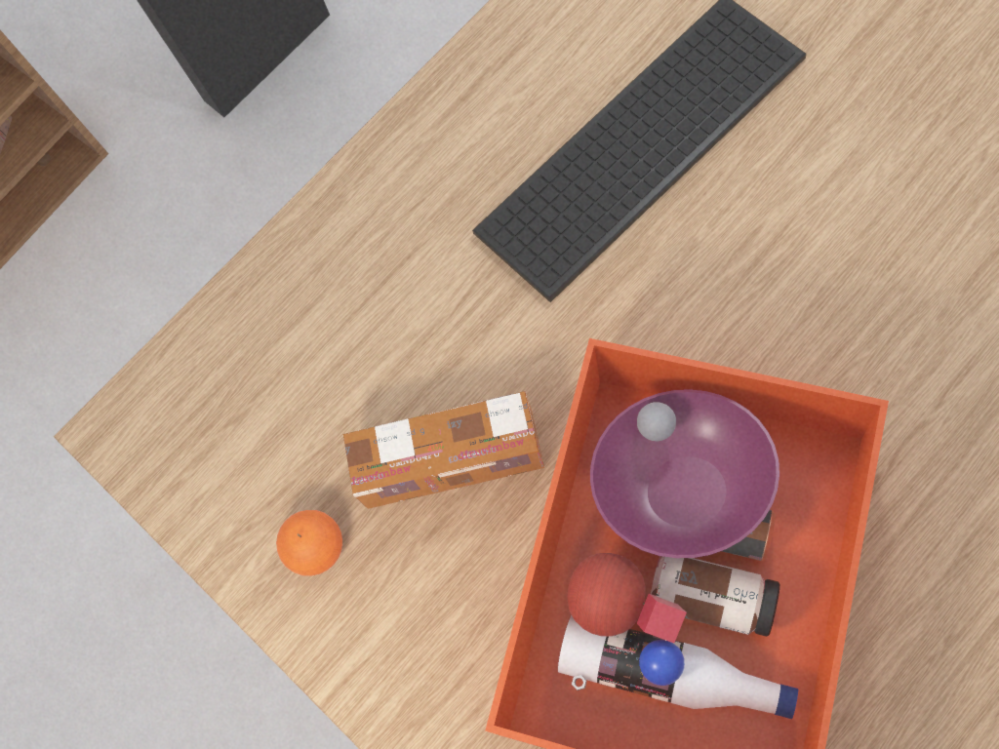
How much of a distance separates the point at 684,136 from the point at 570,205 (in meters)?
0.159

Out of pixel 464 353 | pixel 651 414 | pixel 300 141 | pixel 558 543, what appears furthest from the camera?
pixel 300 141

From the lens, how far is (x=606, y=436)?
1.201m

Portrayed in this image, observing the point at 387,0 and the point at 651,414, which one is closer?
the point at 651,414

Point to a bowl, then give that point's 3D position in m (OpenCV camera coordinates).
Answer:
(686, 476), at (0.192, 0.105, 1.209)

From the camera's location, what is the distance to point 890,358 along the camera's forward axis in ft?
4.206

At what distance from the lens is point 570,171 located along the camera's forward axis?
1.390 m

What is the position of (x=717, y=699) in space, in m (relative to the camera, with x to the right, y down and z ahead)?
(0.212, 0.316, 1.143)

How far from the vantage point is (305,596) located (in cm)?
128.0

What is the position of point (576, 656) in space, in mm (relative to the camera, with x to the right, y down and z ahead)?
(76, 279, 1163)

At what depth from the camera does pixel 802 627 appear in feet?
3.932

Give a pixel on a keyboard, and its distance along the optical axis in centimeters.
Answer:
(637, 146), 138.9 centimeters

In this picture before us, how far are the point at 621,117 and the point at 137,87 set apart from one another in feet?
5.278

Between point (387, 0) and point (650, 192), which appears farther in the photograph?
point (387, 0)

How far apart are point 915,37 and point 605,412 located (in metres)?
0.595

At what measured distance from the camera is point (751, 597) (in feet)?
3.792

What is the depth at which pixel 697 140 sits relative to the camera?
138.1cm

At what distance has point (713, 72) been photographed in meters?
1.408

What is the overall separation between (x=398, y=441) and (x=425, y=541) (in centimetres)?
11.8
